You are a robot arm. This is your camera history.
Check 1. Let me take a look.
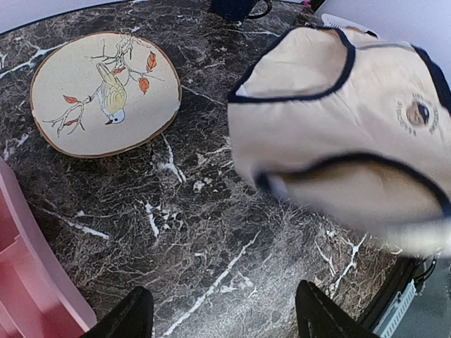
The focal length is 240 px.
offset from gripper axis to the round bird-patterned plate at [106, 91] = 0.15 m to the left, then 0.07 m up
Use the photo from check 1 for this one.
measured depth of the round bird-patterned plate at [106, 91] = 0.28 m
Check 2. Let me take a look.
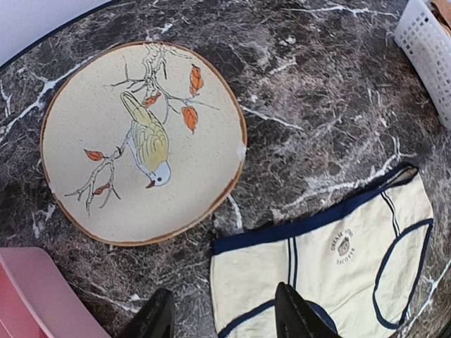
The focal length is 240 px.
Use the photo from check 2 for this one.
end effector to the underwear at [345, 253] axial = 0.11 m
